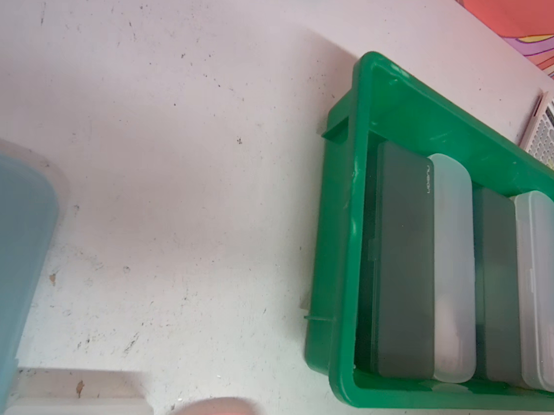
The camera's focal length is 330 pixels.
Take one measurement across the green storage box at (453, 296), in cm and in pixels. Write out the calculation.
Actual size ≈ 24.5 cm
Edges: (451, 408), (459, 108)
Apparent size = √((459 − 451)² + (408 − 108)²) = 300 px
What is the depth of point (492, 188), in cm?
40.1
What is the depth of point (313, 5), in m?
0.323
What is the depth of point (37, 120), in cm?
19.9
